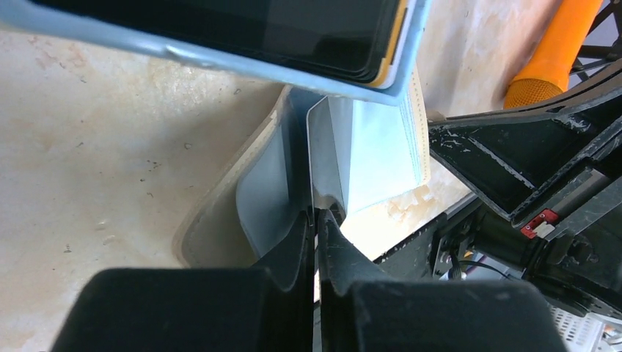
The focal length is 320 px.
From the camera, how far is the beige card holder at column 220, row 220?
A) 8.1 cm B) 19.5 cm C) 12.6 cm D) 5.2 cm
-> C)
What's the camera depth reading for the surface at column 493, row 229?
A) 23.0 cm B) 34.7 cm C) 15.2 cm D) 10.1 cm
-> B)
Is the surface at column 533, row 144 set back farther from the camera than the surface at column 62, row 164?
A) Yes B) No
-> A)
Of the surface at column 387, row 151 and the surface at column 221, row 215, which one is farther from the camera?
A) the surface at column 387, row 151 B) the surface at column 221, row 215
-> A)
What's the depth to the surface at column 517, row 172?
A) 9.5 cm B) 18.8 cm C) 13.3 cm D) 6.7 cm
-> B)
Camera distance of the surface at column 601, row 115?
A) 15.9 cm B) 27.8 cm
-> A)
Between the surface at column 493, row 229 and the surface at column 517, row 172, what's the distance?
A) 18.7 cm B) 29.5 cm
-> A)
